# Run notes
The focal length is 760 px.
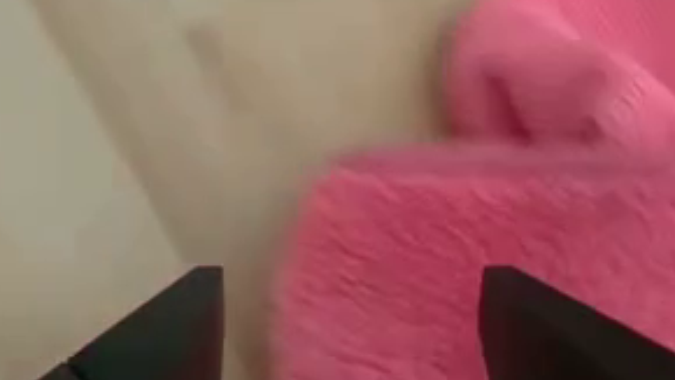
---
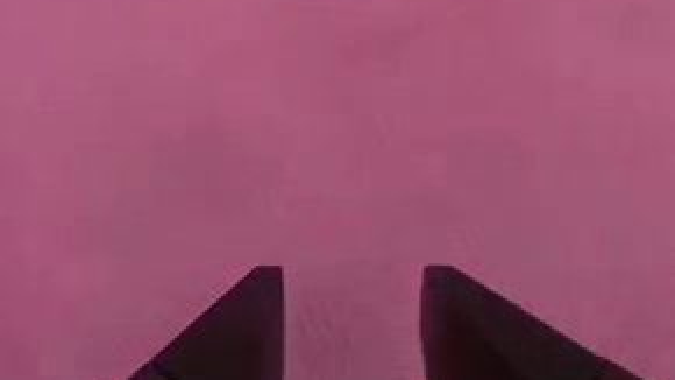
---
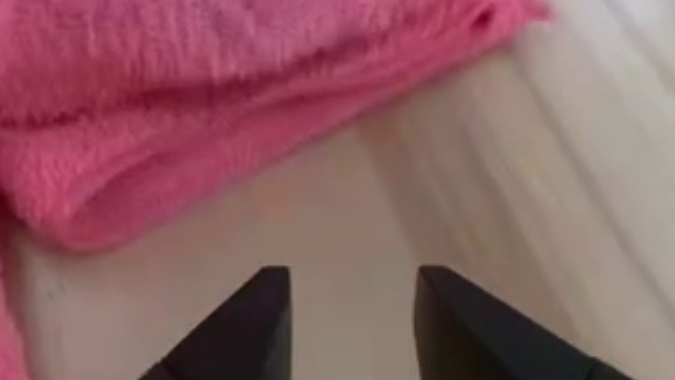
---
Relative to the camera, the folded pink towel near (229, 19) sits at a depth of seventeen centimetres.
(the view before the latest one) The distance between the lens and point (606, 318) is fourteen centimetres.
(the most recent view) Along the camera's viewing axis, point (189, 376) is seven centimetres out.
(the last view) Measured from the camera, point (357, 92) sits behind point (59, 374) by four centimetres.
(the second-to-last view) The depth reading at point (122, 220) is thirteen centimetres.
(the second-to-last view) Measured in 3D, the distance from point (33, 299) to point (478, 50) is nine centimetres.
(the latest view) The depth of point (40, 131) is fifteen centimetres.
